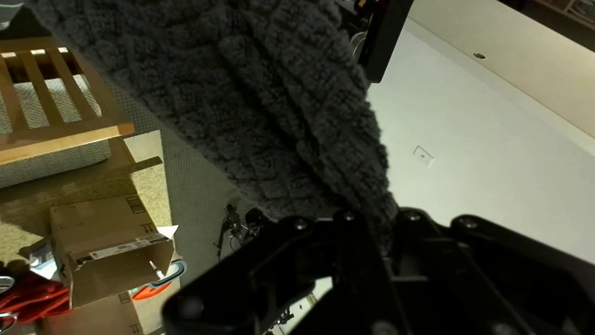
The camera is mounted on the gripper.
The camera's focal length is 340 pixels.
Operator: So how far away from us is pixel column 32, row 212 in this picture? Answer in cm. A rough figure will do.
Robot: 99 centimeters
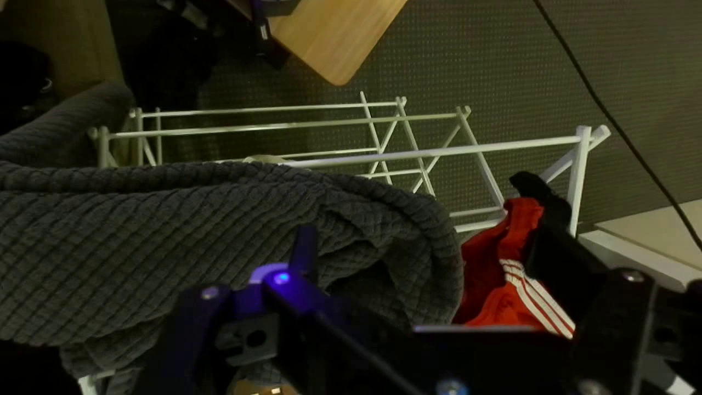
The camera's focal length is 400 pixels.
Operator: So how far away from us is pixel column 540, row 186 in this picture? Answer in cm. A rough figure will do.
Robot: 61 centimeters
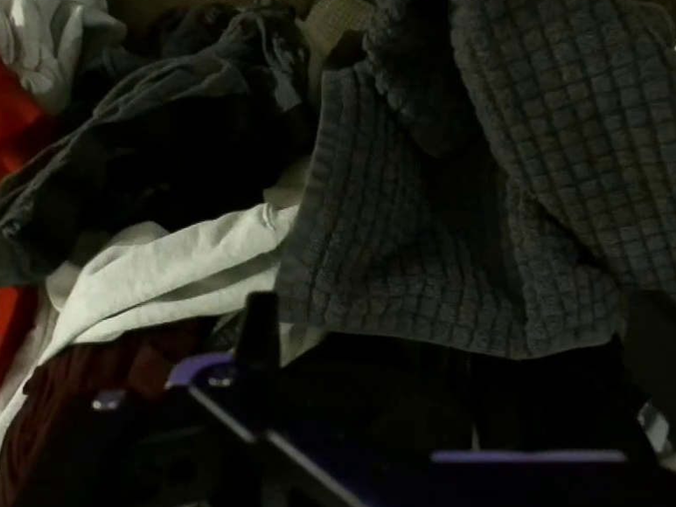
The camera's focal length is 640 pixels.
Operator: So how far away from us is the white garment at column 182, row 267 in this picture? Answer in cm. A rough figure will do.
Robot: 40 centimeters
